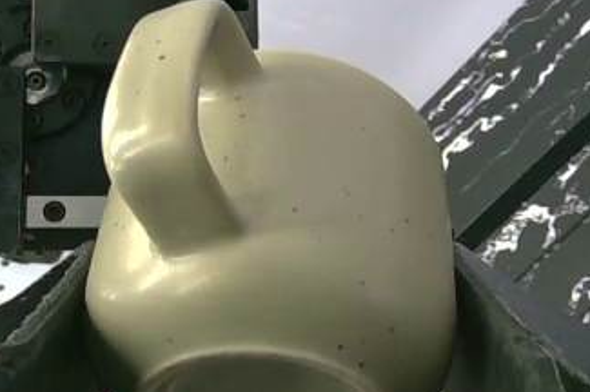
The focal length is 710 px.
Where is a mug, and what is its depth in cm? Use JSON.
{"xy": [278, 265], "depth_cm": 9.4}
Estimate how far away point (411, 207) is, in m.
0.110
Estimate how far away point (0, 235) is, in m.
0.182
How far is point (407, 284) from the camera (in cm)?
10.1
